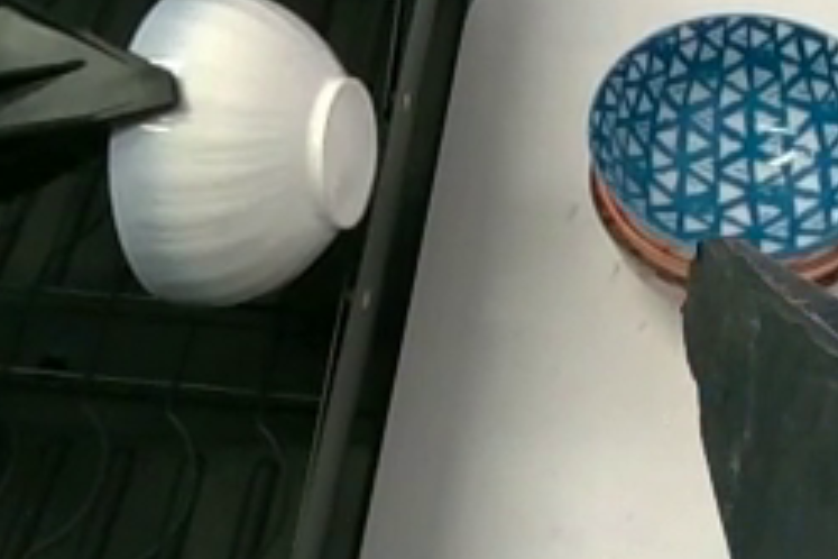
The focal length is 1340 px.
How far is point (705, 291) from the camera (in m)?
0.14
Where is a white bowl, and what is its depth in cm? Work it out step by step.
Position in the image: (233, 186)
Opposite edges: (213, 304), (273, 4)
Span in the image = sqrt((273 - 213)**2 + (304 - 4)**2) = 306 px
Actual span ~ 10.9 cm
Depth = focal length * actual span / span in the image = 1340 * 10.9 / 306 = 47.7 cm
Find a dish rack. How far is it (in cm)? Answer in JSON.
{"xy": [122, 533], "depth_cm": 50.0}
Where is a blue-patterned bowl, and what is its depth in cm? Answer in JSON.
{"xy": [748, 129], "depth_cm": 55.7}
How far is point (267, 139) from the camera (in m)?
0.47
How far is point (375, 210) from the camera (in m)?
0.50
